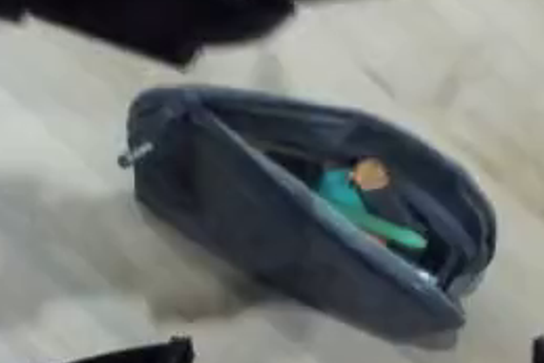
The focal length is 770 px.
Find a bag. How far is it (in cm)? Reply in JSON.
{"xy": [244, 154], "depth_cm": 42.2}
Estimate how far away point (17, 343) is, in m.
0.473
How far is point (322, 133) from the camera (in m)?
0.453
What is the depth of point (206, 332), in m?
0.489
